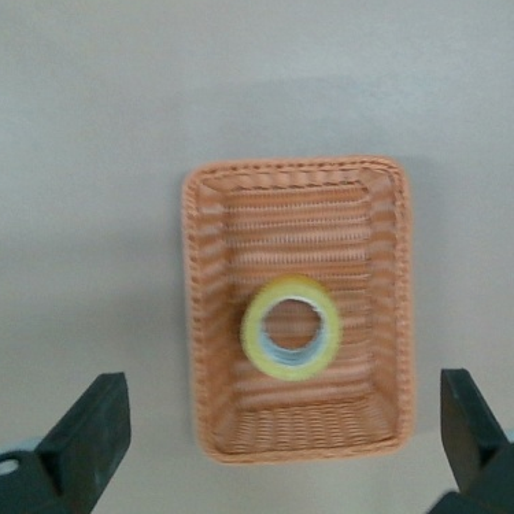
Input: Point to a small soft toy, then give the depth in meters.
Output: small soft toy not visible
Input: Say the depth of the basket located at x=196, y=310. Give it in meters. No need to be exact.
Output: 0.59
